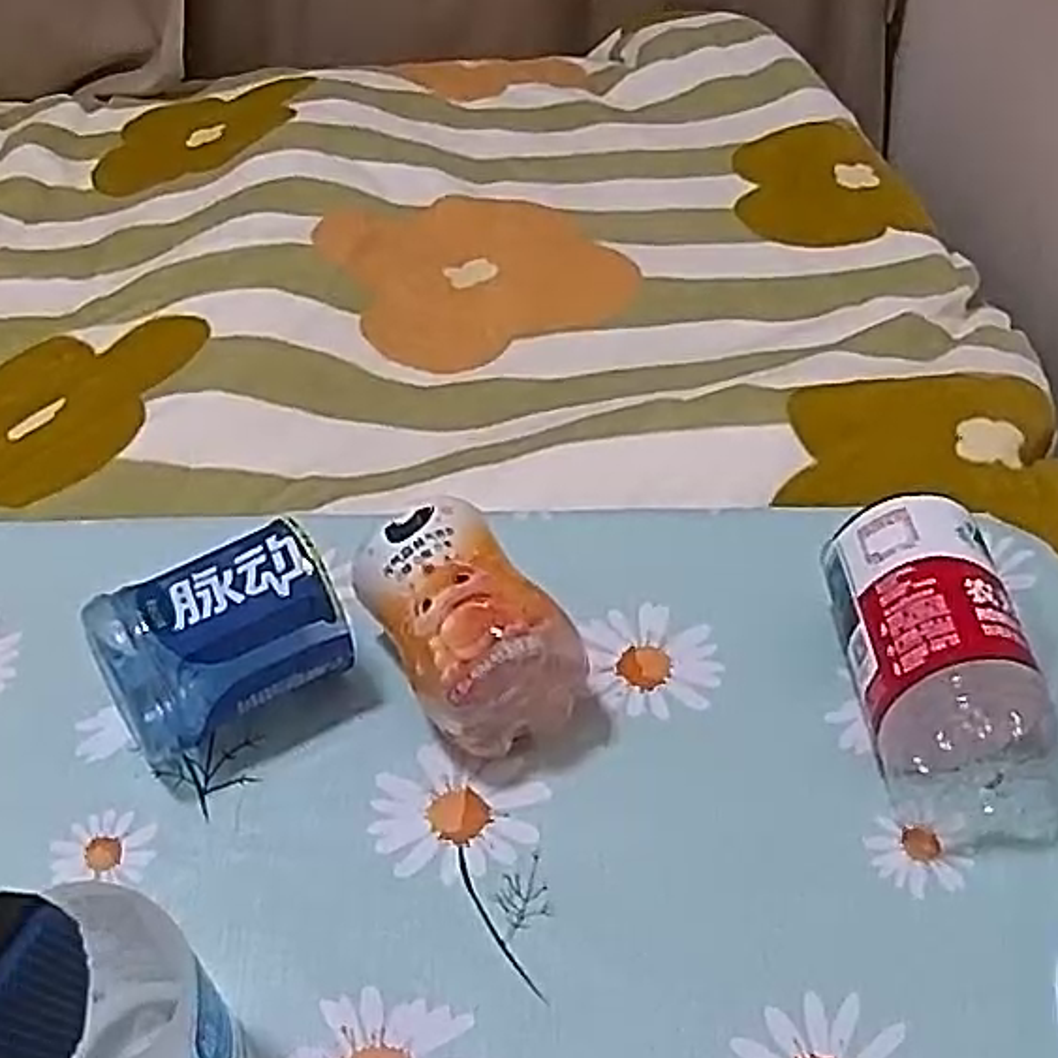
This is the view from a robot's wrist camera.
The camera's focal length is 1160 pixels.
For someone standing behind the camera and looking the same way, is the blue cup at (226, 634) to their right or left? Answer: left
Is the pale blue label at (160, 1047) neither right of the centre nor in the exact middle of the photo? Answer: yes
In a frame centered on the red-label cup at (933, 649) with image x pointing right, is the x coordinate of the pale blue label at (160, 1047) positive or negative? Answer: negative
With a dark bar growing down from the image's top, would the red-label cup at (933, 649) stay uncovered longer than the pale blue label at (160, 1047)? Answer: no
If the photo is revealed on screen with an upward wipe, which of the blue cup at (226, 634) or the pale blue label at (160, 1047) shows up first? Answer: the pale blue label
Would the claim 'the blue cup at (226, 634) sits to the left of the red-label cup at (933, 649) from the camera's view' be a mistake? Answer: no
